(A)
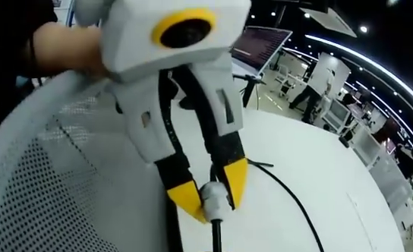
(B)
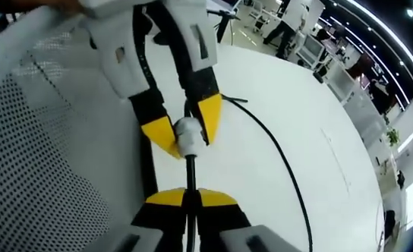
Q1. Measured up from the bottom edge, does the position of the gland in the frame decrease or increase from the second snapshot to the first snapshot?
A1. decrease

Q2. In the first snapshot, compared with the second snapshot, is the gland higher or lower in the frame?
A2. lower

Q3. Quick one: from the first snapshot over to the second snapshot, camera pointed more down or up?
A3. down

